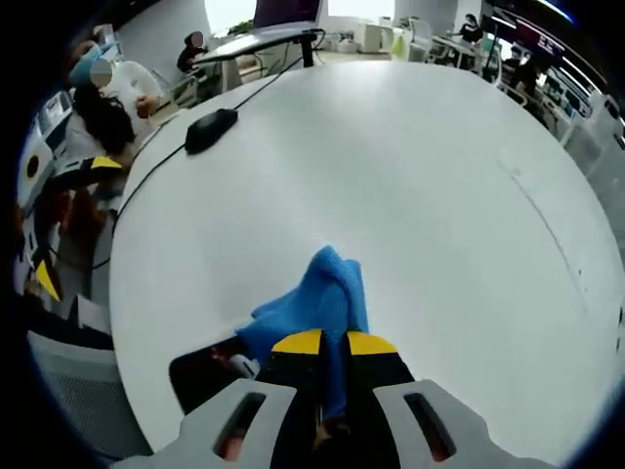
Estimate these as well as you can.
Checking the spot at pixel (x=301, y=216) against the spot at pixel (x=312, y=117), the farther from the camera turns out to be the spot at pixel (x=312, y=117).
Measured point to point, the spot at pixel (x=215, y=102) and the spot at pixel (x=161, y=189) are 10.4 inches apart.
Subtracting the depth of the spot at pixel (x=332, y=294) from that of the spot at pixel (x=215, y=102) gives 8.7 inches.
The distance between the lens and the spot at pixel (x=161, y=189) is 8.5 inches.
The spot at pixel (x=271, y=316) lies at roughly 4.9 inches from the camera.
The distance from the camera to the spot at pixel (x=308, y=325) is 4.7 inches.
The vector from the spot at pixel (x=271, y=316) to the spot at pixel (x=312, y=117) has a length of 10.1 inches.
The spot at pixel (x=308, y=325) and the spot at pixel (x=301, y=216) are 3.7 inches apart.
